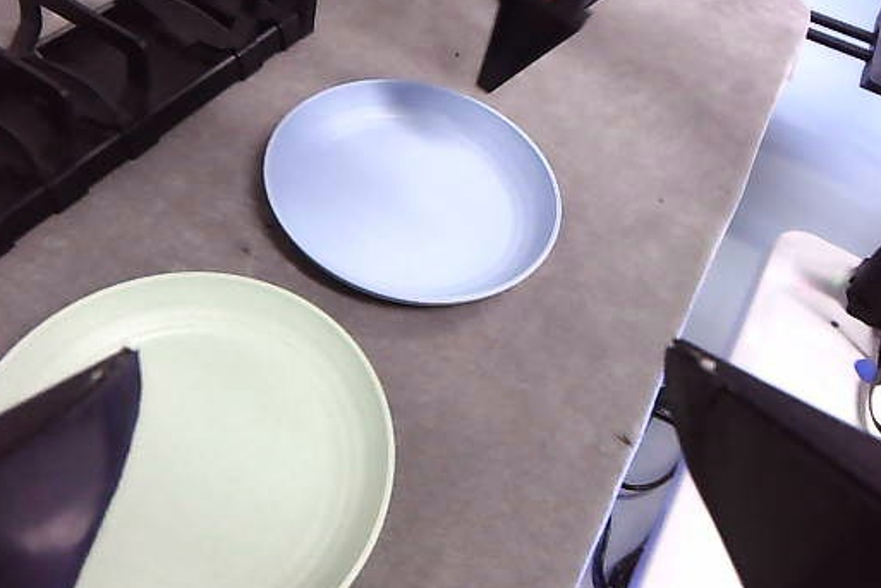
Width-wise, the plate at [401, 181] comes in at 199 millimeters.
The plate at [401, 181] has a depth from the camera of 540 millimeters.
